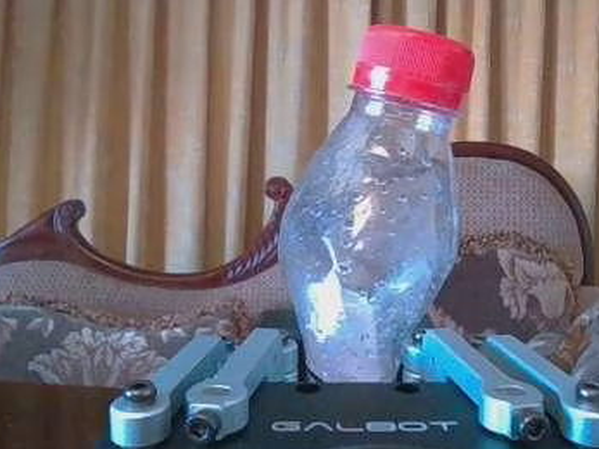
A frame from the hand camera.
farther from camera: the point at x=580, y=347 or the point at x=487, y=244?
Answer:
The point at x=487, y=244
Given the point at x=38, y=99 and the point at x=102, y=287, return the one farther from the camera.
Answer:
The point at x=38, y=99
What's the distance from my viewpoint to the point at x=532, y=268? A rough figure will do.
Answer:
1.5 m
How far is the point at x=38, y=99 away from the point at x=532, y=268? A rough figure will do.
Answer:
1.7 m
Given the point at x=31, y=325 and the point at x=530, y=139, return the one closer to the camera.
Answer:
The point at x=31, y=325
